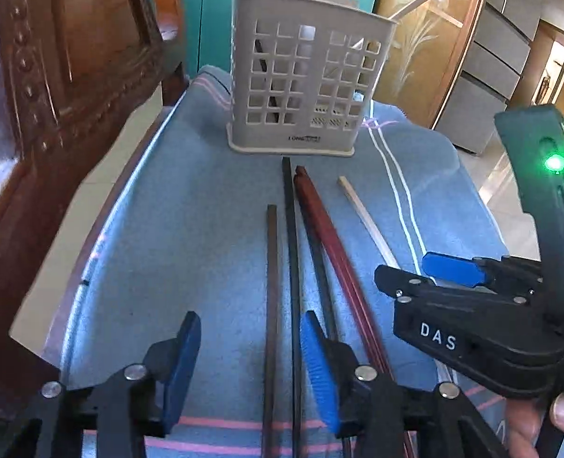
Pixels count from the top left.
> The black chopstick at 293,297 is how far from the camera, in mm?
174
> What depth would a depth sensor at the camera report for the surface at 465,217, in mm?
270
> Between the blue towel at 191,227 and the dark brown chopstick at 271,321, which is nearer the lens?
dark brown chopstick
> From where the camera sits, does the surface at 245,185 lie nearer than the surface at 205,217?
no
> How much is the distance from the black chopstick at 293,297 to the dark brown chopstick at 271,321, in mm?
22
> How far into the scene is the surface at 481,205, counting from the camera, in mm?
292
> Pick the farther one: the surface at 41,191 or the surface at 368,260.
surface at 368,260
